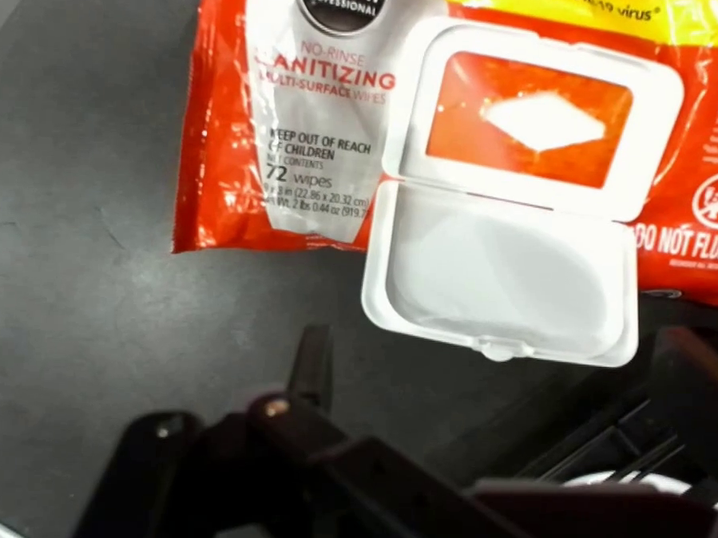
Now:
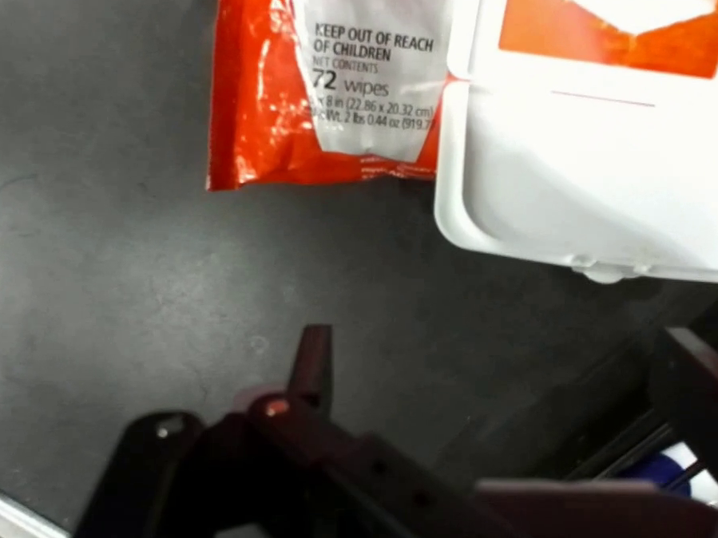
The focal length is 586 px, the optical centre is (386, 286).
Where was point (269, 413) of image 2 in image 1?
on the gripper
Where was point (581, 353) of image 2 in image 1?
[495, 399]
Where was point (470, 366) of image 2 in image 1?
[399, 406]
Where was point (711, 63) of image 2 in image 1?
[600, 177]
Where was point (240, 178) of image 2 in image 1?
[201, 242]
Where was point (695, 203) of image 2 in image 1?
[577, 296]
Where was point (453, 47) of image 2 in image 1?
[387, 151]
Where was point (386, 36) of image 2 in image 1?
[330, 140]
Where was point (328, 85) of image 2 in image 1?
[280, 178]
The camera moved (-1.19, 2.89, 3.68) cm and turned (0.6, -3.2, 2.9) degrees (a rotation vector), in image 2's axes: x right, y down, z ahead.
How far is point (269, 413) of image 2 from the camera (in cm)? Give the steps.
Match in image 1: it moves with the camera, so can't triangulate
Depth by eye ≈ 11.3 cm
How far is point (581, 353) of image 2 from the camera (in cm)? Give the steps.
Match in image 1: (495, 399)
Lens distortion: small
Without the rotation = (495, 399) rotated by (-0.6, 3.2, -2.9) degrees = (535, 400)
Parallax in y = 400 - 353 = 47 px
Pixels from centre = 400 - 286 = 114 px
Depth = (focal length × move down - pixels from centre × move ahead) / parallax = (586 × 2.89 - 114 × 3.68) / 47 = (1693.54 - 419.52) / 47 = 1274.02 / 47 = 27.1 cm
